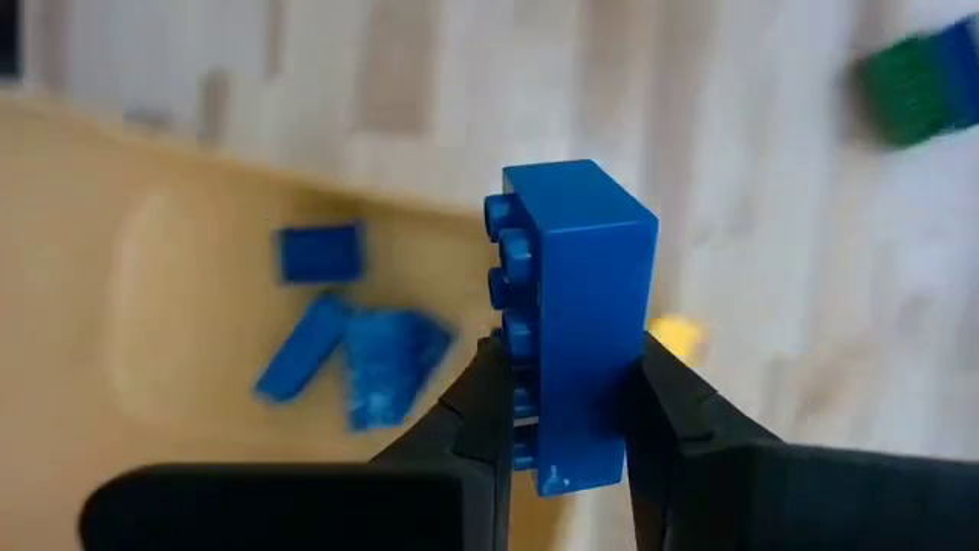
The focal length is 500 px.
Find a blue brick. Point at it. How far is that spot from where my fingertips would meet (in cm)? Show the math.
Where the fingertips would meet: at (543, 363), depth ≈ 10.9 cm
Blue brick: at (321, 259), depth ≈ 27.6 cm
Ahead = object depth - fingertip depth = 27.6 - 10.9 = 16.7 cm
Right of the fingertips ≈ -10.7 cm
Down from the fingertips ≈ -2.9 cm
Straight-line distance = √(ahead² + right² + down²) = √(16.7² + (-10.7)² + (-2.9)²) = 20.0 cm
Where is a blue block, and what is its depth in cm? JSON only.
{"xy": [572, 230], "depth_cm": 7.5}
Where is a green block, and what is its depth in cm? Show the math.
Location: (898, 71)
Edges: (886, 49), (927, 138)
Apparent size = √((927 - 886)² + (138 - 49)²) = 98 px
Real size ≈ 6.2 cm
Depth = focal length × real size / apparent size = 500 × 6.2 / 98 = 31.6 cm
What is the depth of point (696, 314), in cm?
32.9
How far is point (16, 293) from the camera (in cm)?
26.6
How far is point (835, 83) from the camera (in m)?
0.324
